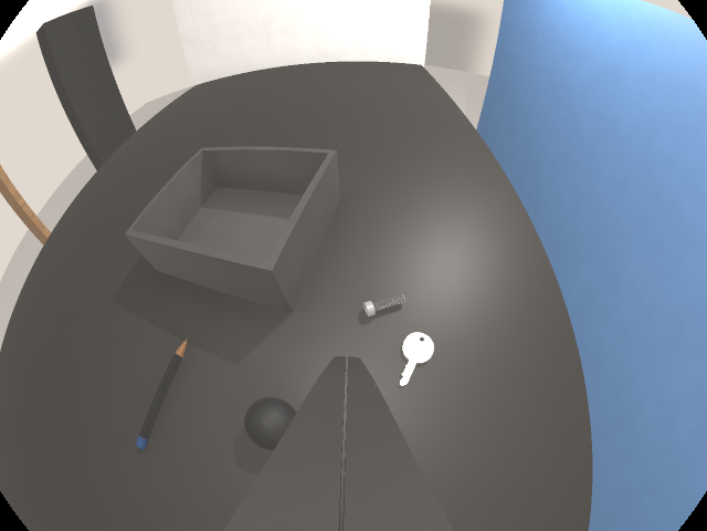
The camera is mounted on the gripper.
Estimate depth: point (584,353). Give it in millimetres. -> 414 millimetres.
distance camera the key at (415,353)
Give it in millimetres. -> 196 millimetres.
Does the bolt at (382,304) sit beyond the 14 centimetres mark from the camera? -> Yes.
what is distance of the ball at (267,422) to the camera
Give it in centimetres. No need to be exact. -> 14 centimetres.
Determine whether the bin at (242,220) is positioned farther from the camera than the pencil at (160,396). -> Yes.
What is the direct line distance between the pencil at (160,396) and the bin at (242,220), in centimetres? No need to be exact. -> 21 centimetres.
